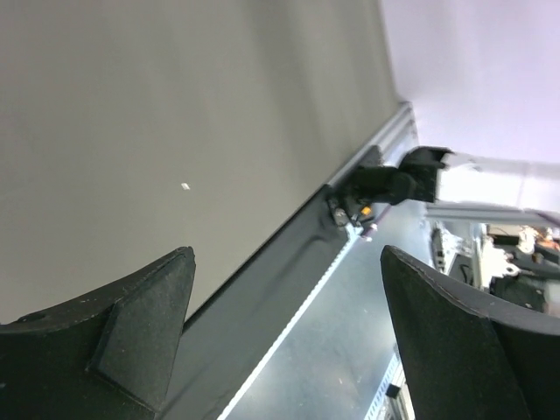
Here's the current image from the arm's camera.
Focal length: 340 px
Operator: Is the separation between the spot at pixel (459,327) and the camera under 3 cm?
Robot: No
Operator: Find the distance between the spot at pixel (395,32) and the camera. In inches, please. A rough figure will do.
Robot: 28 in
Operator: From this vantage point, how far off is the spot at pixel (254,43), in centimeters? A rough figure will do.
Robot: 40 cm
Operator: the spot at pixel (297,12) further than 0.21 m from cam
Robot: Yes
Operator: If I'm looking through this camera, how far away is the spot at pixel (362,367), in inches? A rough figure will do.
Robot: 26 in
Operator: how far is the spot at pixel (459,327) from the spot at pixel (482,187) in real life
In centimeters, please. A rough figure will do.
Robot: 45 cm
